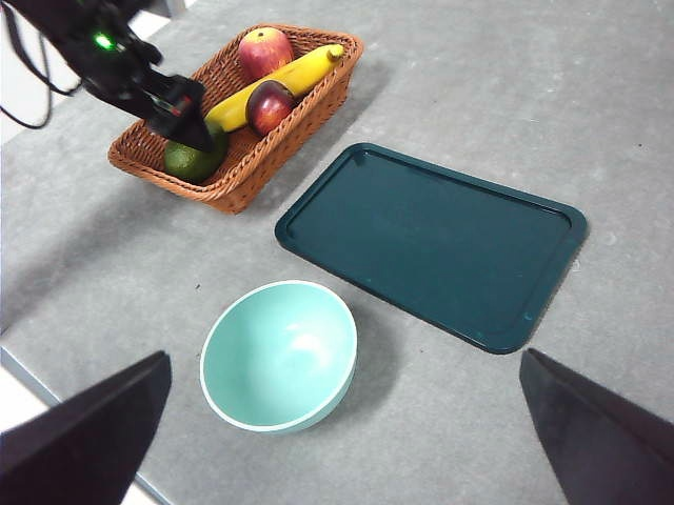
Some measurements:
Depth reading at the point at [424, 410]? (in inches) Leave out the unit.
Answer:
14.1
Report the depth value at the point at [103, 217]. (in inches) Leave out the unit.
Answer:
22.5
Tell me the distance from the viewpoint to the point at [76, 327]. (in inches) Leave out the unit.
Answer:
18.7
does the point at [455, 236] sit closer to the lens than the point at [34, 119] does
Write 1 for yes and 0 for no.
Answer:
1
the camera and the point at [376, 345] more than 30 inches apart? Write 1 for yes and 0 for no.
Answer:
0
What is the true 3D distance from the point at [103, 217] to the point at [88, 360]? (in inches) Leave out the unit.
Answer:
7.7
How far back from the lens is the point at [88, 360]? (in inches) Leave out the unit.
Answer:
17.7
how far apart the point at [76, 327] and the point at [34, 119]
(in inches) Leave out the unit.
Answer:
17.8
